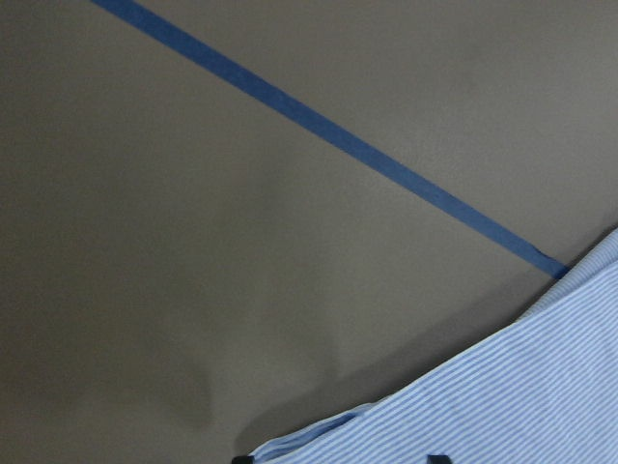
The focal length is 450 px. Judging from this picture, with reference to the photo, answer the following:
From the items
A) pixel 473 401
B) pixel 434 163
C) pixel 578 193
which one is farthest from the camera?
pixel 578 193

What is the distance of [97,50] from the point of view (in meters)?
0.177

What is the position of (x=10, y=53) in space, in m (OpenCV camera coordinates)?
(-0.112, -0.068, 0.166)

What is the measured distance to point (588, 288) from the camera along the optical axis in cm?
23.1

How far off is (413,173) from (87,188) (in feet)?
0.477

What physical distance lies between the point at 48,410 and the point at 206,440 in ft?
0.188

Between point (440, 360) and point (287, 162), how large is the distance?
4.62 inches

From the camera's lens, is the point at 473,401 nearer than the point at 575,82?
Yes

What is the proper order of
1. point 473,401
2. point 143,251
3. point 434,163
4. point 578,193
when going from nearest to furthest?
1. point 143,251
2. point 473,401
3. point 434,163
4. point 578,193

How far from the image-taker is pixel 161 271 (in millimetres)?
176

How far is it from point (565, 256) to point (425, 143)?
102 millimetres

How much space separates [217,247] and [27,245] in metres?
0.068

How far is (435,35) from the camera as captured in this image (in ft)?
0.770

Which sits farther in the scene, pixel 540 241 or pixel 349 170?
pixel 540 241

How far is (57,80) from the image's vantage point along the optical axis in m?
0.171

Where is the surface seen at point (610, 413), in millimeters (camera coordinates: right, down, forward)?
(157, 93, 233)

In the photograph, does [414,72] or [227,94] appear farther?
[414,72]

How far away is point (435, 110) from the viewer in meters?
0.229

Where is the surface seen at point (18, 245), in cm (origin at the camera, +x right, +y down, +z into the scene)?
(-10.4, 0.4, 16.0)

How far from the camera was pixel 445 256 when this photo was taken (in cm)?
22.0

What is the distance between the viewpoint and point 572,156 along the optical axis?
259mm

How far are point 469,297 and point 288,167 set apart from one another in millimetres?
109

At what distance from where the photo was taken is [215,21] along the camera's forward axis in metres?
0.196
